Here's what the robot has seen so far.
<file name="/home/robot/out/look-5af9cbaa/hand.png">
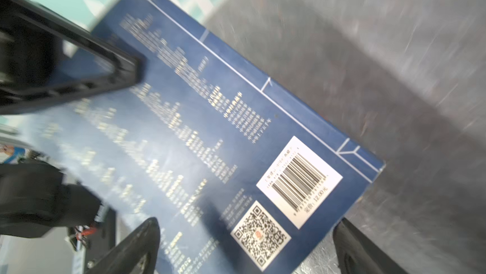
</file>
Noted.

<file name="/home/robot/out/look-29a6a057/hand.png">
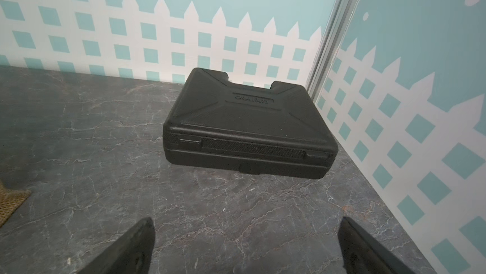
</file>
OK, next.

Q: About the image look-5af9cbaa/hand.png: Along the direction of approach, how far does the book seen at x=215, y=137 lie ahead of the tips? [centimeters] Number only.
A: 3.4
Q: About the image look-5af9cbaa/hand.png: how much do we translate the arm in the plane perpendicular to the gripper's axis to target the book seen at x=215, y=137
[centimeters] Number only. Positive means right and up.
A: -1.9, +3.2
